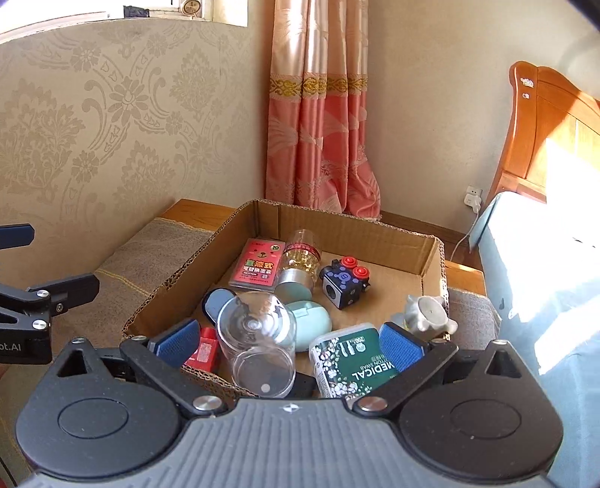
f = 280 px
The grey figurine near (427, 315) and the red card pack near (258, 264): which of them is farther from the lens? the red card pack
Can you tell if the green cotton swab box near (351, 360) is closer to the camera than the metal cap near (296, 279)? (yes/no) yes
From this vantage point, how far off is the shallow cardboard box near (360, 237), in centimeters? about 35.3cm
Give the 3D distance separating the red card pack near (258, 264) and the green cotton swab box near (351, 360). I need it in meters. about 0.176m
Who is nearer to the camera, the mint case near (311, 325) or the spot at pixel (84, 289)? the spot at pixel (84, 289)
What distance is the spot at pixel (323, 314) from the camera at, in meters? about 0.267m
